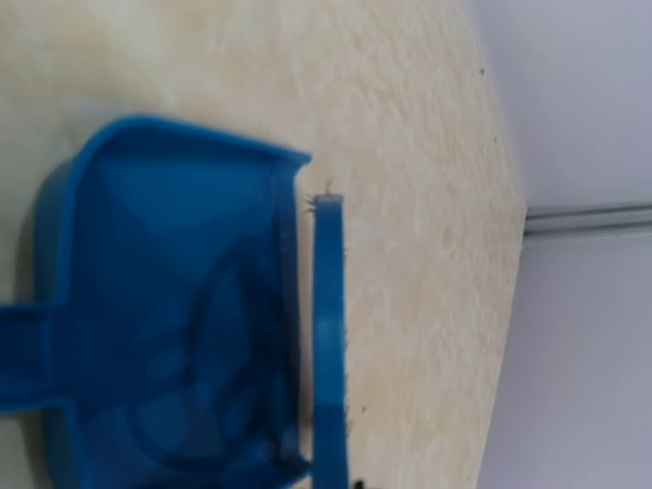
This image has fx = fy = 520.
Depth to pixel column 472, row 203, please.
42.2 cm
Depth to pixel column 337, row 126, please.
24.9 cm
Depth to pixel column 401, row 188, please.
30.5 cm
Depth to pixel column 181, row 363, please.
15.6 cm
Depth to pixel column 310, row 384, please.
21.2 cm
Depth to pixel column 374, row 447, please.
25.7 cm
